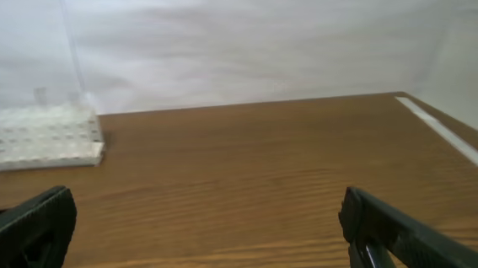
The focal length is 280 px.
Measured left/right from the fingertips, the white perforated plastic rack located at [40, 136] sits 28.2 centimetres left.
In the gripper's forward direction, the gap from the tips to the white perforated plastic rack measures 25.8 centimetres.
